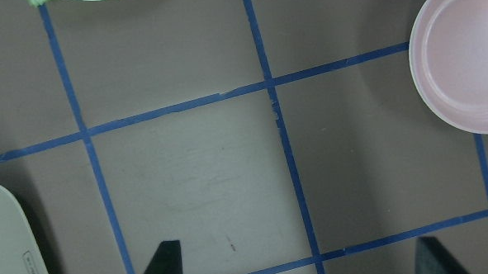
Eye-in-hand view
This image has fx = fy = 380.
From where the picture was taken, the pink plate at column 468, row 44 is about 46.9 centimeters away.
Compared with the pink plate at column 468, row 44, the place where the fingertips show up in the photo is lower.
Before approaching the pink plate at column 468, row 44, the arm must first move 23.6 centimeters to the right and 10.5 centimeters up.
